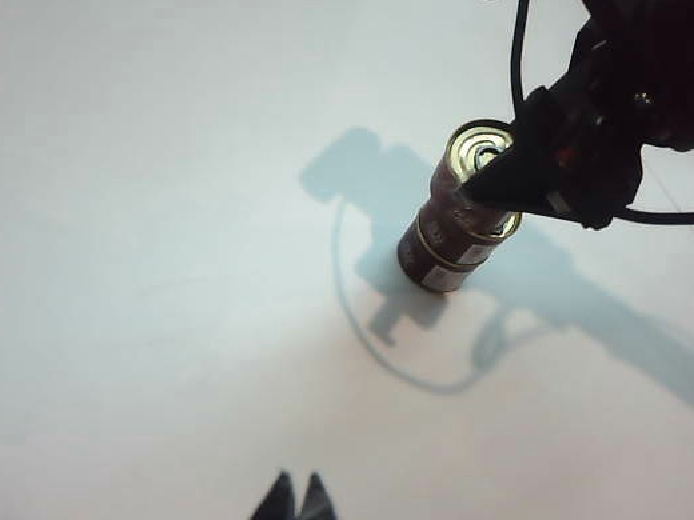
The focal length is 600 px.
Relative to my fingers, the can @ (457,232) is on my right.
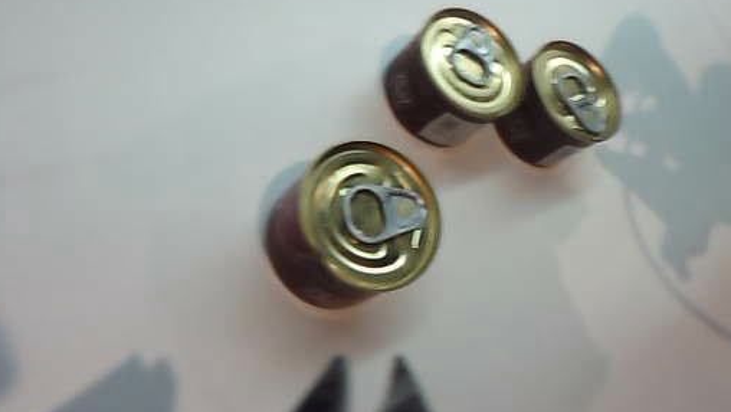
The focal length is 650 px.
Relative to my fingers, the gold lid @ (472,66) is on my right.
